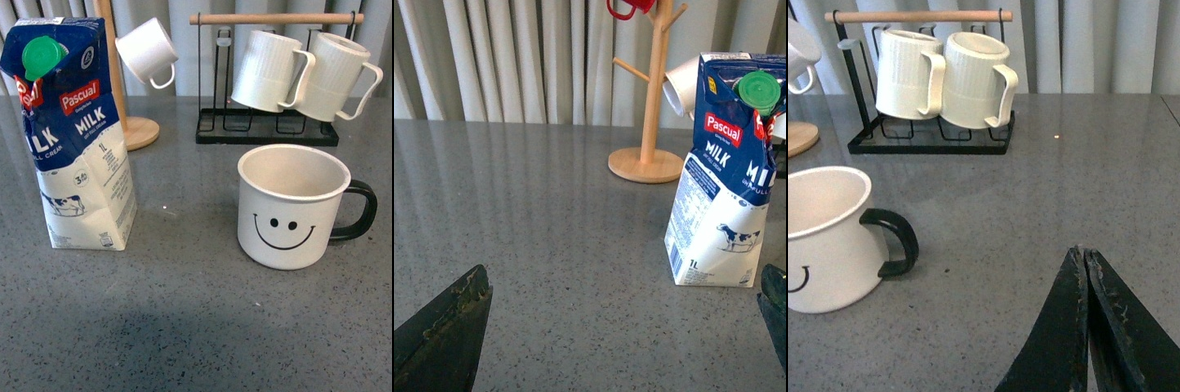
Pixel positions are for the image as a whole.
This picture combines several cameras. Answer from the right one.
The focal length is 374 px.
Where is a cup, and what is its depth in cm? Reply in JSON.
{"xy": [811, 238], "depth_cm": 25.1}
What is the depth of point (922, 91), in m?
0.463
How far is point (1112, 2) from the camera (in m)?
0.663
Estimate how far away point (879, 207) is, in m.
0.418
